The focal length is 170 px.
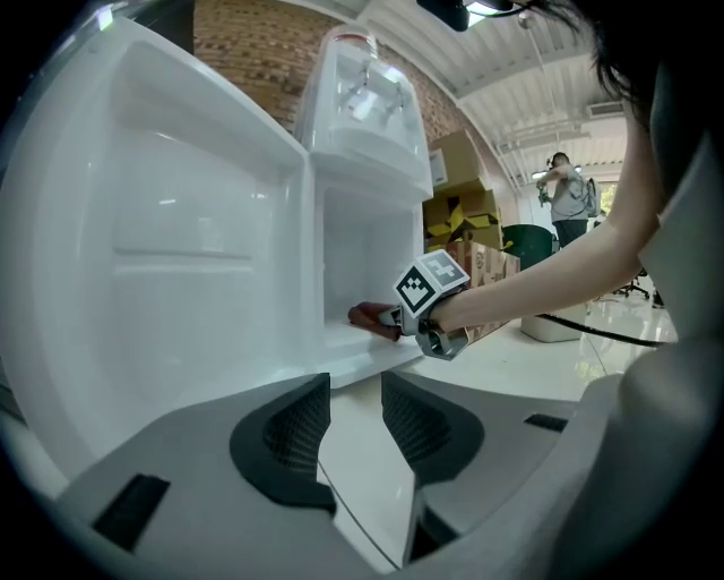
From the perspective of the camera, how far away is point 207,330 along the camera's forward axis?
0.426ft

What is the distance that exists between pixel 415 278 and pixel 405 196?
9.21 inches

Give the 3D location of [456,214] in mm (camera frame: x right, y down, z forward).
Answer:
(376, -298, 601)

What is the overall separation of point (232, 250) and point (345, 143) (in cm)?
23.5

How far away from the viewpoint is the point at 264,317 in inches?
7.72

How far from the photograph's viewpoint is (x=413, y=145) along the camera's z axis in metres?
0.337

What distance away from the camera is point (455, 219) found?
60.7 centimetres

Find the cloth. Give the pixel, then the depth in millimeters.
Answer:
(368, 316), 393 millimeters

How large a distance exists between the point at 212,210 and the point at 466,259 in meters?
0.537

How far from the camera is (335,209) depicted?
1.194 ft

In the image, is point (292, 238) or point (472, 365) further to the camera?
point (472, 365)

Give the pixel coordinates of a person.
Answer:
(565,187)

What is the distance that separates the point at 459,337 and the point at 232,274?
0.320 m

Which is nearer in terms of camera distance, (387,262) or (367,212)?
(367,212)

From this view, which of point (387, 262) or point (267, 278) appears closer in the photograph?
point (267, 278)

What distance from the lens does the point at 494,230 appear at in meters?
0.526

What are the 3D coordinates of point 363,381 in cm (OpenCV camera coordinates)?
(0.3, 17.5, 30.2)

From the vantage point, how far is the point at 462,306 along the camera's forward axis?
8.06 inches

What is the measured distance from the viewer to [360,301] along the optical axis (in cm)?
51.4
